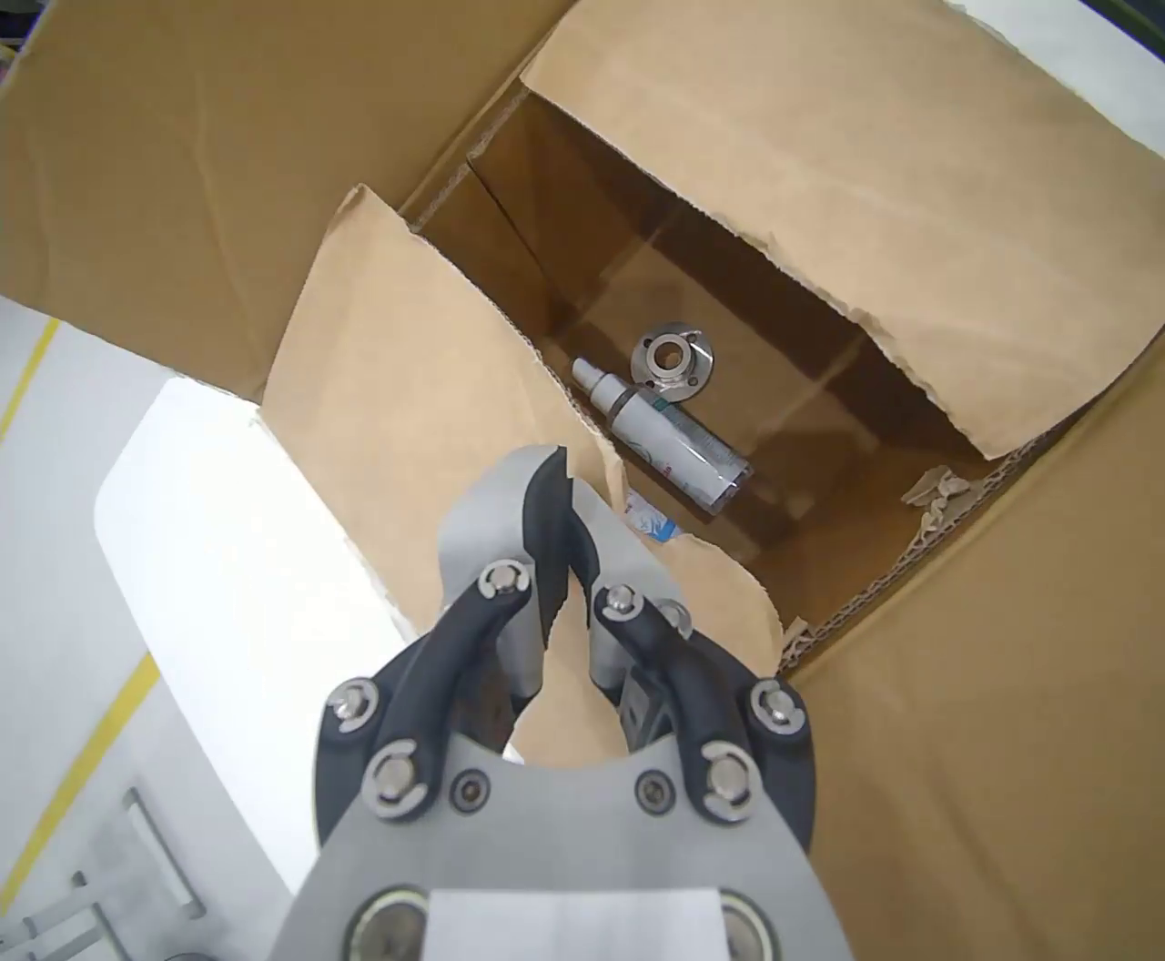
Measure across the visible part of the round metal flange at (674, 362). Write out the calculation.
True span ≈ 5.6 cm
Edges: (633, 349), (710, 374)
Span in the image = sqrt((710 - 633)^2 + (374 - 349)^2) = 81 px
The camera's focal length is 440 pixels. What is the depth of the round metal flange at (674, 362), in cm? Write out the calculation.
Distance = focal length * true span / span in the image = 440 * 5.6 / 81 = 30.4 cm
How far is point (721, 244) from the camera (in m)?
0.30
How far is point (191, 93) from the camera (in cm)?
12.7
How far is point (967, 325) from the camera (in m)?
0.12
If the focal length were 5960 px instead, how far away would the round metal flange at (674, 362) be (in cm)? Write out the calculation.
Distance = focal length * true span / span in the image = 5960 * 5.6 / 81 = 412.0 cm
